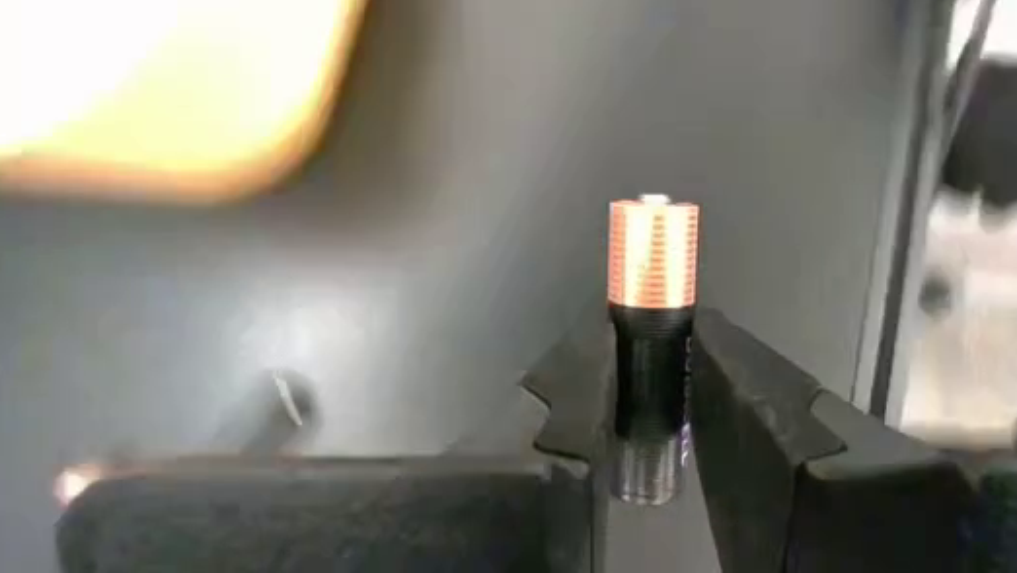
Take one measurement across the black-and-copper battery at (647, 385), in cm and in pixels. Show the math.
True size: about 4.7 cm
Endpoints: (643, 501), (655, 196)
Apparent size = sqrt((655 - 643)^2 + (501 - 196)^2) = 305 px
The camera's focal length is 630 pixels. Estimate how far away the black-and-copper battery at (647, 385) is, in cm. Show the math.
Distance from the camera = focal length * true size / apparent size = 630 * 4.7 / 305 = 9.7 cm
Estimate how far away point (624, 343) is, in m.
0.097
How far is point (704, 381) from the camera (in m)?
0.085
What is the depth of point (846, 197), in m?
0.253
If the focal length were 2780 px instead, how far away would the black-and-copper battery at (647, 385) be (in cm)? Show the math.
Distance from the camera = focal length * true size / apparent size = 2780 * 4.7 / 305 = 42.8 cm
